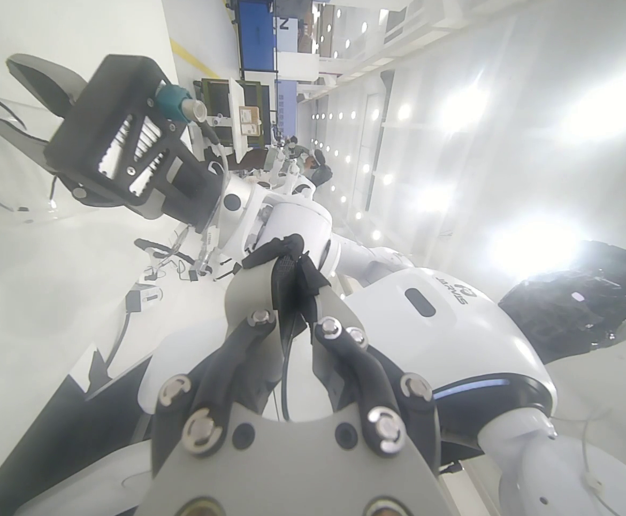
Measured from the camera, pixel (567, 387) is 2.76 m away.
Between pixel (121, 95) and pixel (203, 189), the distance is 0.08 m.
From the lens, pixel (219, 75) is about 3.32 m away.
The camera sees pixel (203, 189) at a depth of 0.19 m.
